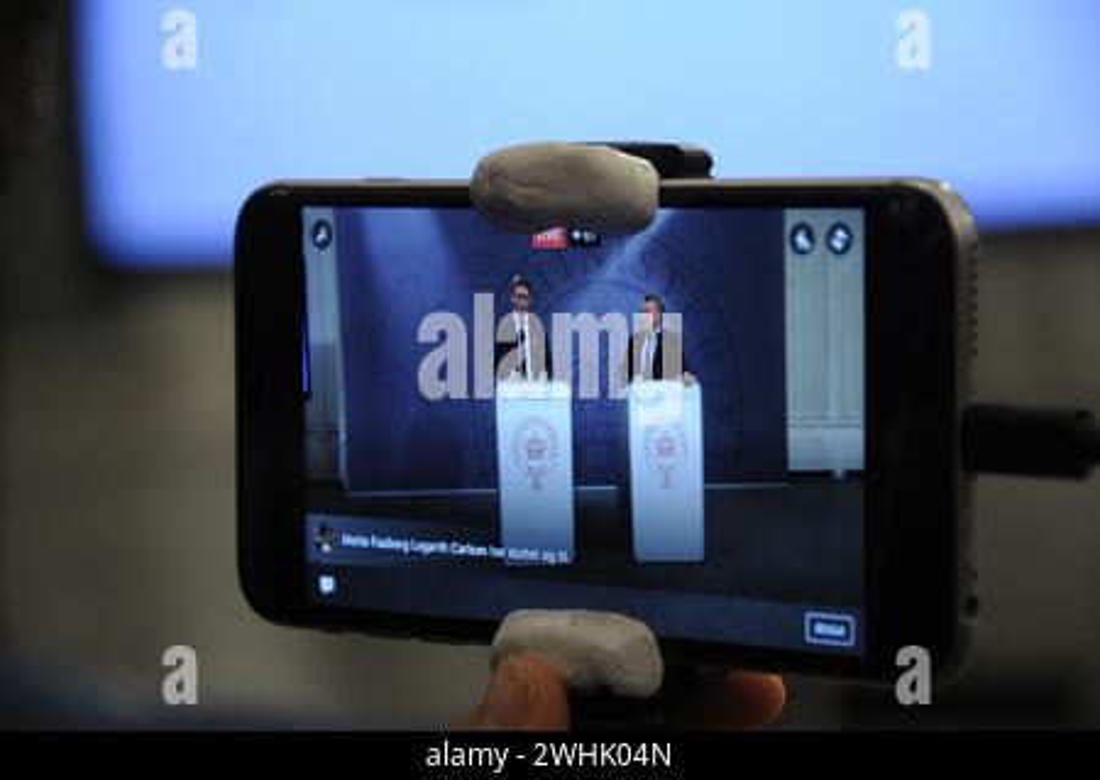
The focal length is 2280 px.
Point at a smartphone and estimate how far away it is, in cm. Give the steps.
Position in the image: (639, 480)
Edges: (243, 392), (954, 443)
Span in the image = √((954 − 243)² + (443 − 392)²) = 713 px
Physical span ≈ 13.6 cm
Distance from the camera = focal length × physical span / span in the image = 2280 × 13.6 / 713 = 43.5 cm
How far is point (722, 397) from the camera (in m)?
0.428
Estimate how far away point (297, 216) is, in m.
0.458
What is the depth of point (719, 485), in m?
0.429
